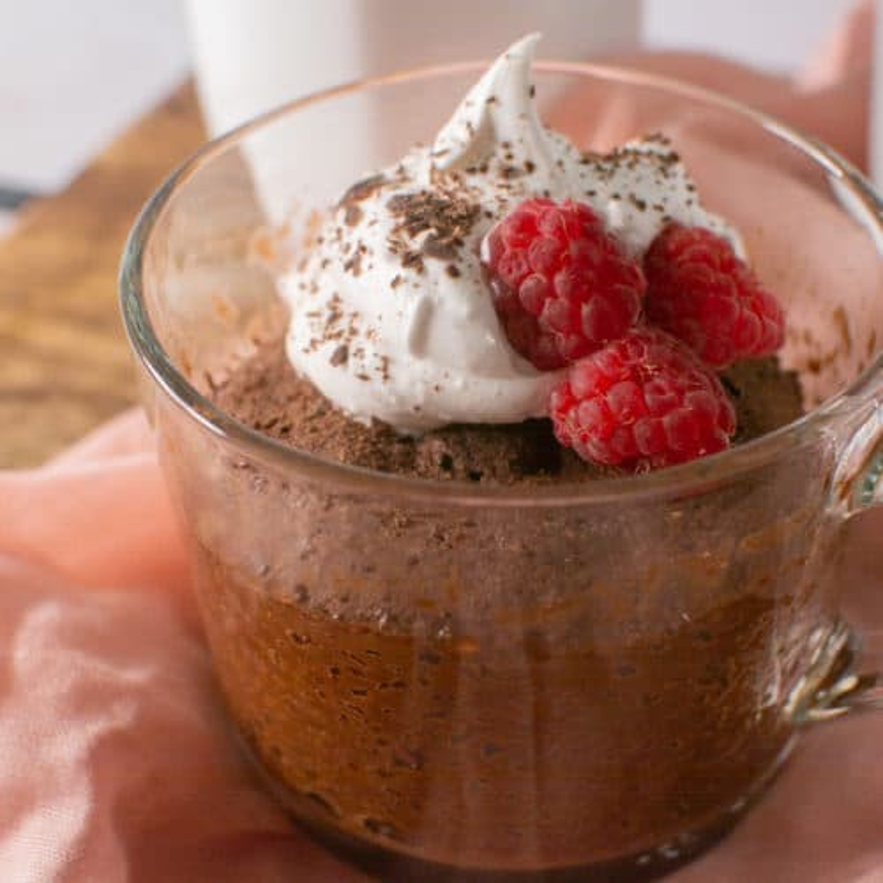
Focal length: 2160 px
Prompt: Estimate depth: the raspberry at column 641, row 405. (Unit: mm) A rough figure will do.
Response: 241 mm

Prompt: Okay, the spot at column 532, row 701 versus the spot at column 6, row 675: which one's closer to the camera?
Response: the spot at column 532, row 701

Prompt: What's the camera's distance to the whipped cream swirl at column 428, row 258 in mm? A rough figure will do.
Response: 259 mm

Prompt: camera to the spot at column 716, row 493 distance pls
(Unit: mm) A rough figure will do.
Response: 234 mm

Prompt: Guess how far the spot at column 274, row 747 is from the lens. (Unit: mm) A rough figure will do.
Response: 276 mm

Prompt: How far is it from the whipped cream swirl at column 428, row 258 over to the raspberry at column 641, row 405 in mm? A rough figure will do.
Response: 35 mm

